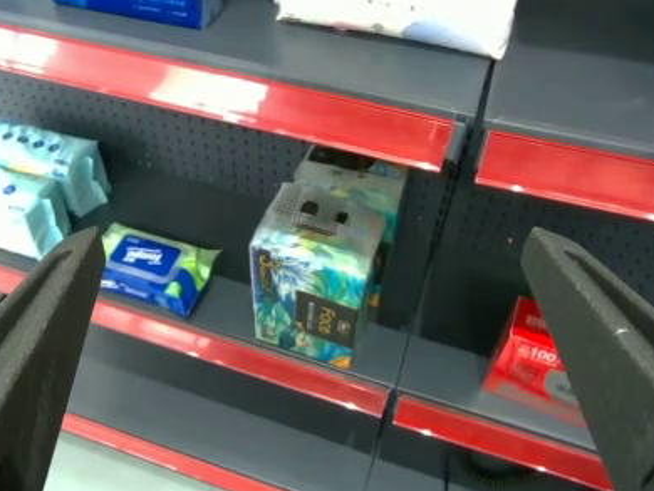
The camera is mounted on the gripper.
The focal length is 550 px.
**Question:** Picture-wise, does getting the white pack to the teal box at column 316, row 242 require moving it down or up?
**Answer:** down

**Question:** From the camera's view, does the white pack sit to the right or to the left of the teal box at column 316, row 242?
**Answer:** right

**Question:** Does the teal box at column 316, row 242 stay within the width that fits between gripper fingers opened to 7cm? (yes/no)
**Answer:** no

